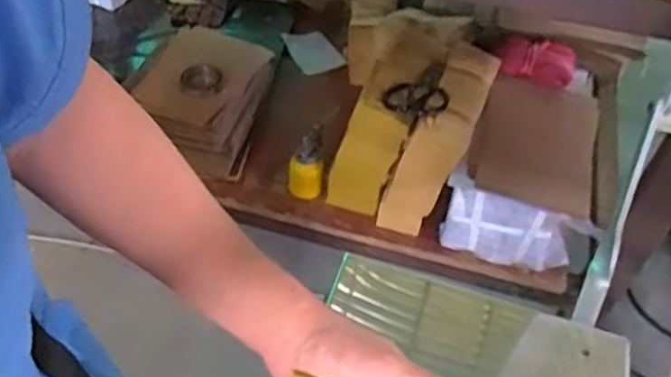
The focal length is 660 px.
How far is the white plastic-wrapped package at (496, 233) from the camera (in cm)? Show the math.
Edges: (440, 225), (568, 264)
Actual span ≈ 21.0 cm
Apparent span = √((568 − 440)² + (264 − 225)²) = 134 px
Distance from the camera = focal length × actual span / apparent span = 660 × 21.0 / 134 = 103.4 cm
